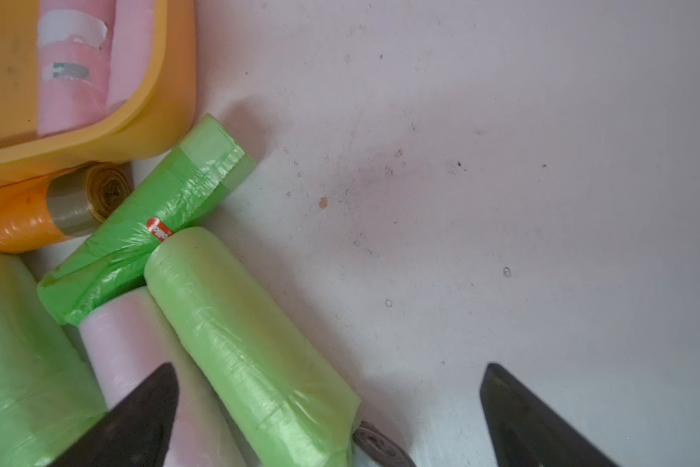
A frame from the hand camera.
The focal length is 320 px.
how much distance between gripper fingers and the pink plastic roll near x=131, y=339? About 14.4 centimetres from the pink plastic roll near x=131, y=339.
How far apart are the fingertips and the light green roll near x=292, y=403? Looks like 8.4 centimetres.
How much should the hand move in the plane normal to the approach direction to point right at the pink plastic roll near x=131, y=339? The sideways and vertical offset from the gripper's axis to the pink plastic roll near x=131, y=339 is 11.3 centimetres to the left and 5.9 centimetres down.
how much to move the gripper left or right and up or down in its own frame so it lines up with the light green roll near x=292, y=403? The sideways and vertical offset from the gripper's axis to the light green roll near x=292, y=403 is 1.9 centimetres to the left and 7.1 centimetres down.
